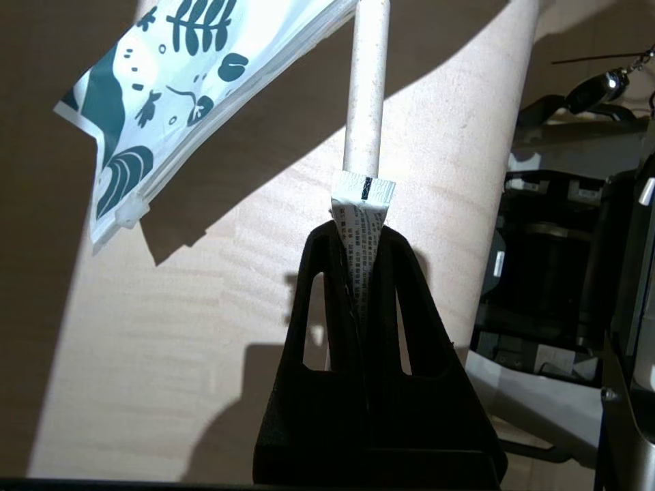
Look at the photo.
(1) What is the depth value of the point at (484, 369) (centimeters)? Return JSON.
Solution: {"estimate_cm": 70.3}
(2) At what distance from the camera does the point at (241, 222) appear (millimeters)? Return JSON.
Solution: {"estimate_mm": 225}
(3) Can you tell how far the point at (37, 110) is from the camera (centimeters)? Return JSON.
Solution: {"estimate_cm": 23.3}
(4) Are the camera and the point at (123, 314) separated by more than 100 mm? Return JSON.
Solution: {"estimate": true}
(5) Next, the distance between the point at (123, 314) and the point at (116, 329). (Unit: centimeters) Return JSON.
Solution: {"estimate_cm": 0.9}
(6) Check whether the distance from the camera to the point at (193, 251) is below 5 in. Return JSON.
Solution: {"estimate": false}
